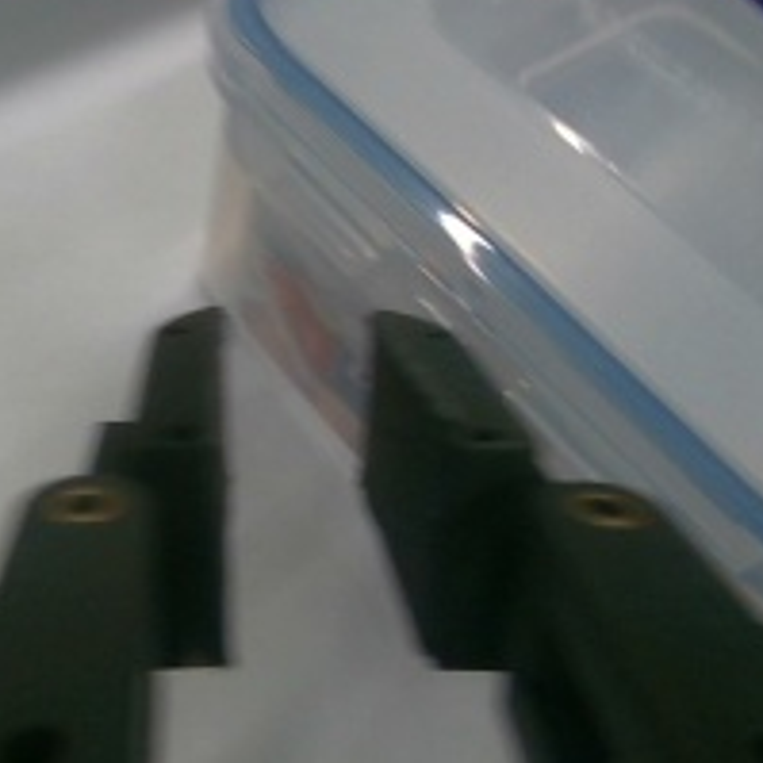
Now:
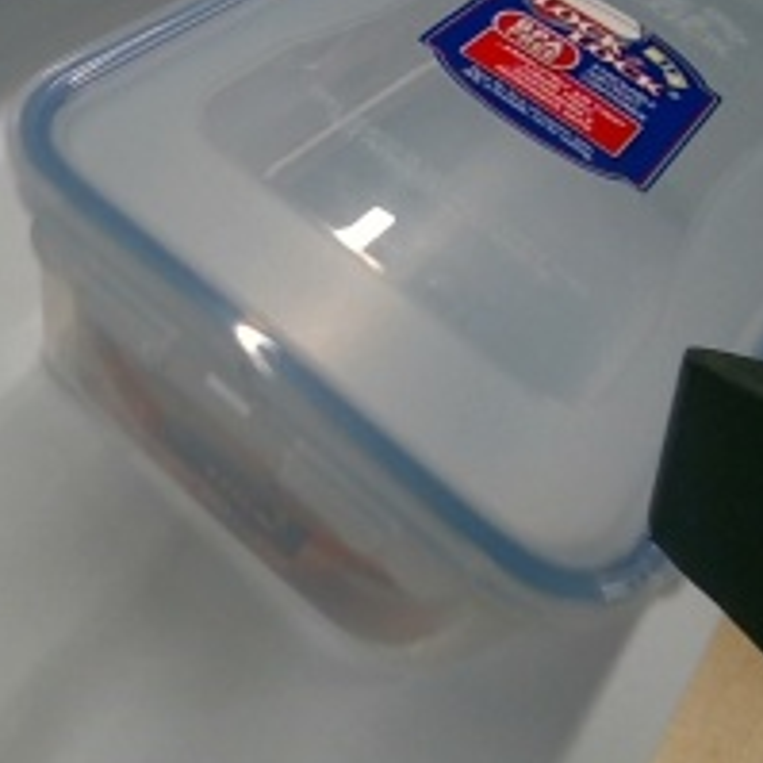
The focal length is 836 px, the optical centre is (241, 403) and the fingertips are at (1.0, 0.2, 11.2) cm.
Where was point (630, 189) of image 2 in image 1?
out of view
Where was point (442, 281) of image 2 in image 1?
[717, 215]
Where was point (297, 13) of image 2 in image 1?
out of view
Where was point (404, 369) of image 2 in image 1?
[665, 311]
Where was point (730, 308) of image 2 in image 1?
out of view
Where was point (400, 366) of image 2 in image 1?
[660, 306]
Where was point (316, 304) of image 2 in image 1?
[560, 224]
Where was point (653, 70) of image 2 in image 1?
out of view
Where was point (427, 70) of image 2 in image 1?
out of view
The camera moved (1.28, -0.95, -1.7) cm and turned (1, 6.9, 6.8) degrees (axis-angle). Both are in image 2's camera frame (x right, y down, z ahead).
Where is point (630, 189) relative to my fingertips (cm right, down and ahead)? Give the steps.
Same point in image 1: out of view, so can't triangulate
Depth by eye ≈ 14.8 cm
Right of the camera = (x - centre x) * depth / focal length = (630 - 241) * 14.8 / 836 = 6.9 cm
Down from the camera = (y - centre y) * depth / focal length = (189 - 403) * 14.8 / 836 = -3.8 cm
From the fingertips = (right, down, depth) - fingertips = (6.9, -3.8, 14.8) - (1.0, 0.2, 11.2) = (5.9, -4.0, 3.6) cm
Between the fingers? no
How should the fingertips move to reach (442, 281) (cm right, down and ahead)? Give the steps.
Same point in image 1: (717, 215)
Lens distortion: small
Without the rotation = (717, 215) rotated by (-1, -6.9, -6.8) degrees = (568, 194)
Parallax in x = 568 - 442 = 126 px
Pixels from centre = 568 - 241 = 327 px
Depth = (focal length * move right - pixels from centre * move ahead) / parallax = (836 * 1.28 - 327 * (-1.7)) / 126 = (1070.08 - (-555.9)) / 126 = 1625.98 / 126 = 12.9 cm
Right of the camera = (x - centre x) * depth / focal length = (442 - 241) * 12.9 / 836 = 3.1 cm
Down from the camera = (y - centre y) * depth / focal length = (281 - 403) * 12.9 / 836 = -1.9 cm
From the fingertips = (right, down, depth) - fingertips = (3.1, -1.9, 12.9) - (1.0, 0.2, 11.2) = (2.1, -2.1, 1.7) cm
Between the fingers? no
